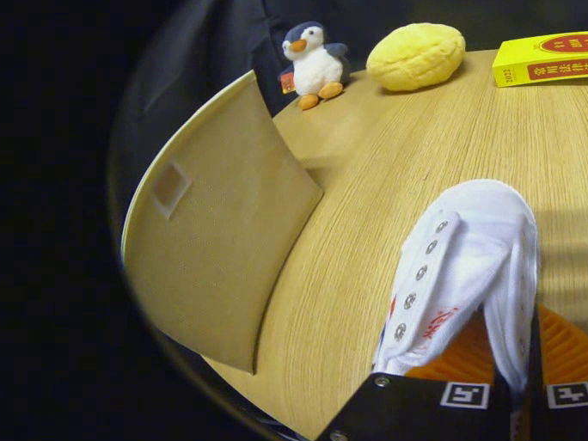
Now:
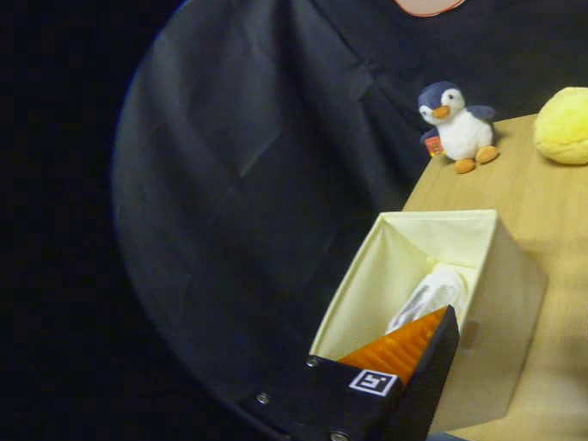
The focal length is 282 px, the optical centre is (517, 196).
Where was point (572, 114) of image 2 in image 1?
[404, 34]
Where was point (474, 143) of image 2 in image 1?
[320, 78]
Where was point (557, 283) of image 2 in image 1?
[331, 197]
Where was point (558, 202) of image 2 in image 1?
[369, 123]
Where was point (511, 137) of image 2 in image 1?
[364, 78]
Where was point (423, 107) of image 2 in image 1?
[285, 42]
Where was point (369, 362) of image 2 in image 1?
on the gripper
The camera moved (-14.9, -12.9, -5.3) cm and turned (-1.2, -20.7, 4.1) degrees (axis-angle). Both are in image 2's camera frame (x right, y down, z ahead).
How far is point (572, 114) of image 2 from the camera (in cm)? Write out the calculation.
Match in image 1: (404, 34)
Lens distortion: too large to triangulate
Estimated depth ≈ 42.9 cm
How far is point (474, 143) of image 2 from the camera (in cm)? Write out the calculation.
Match in image 1: (320, 78)
Lens distortion: too large to triangulate
Estimated depth ≈ 57.6 cm
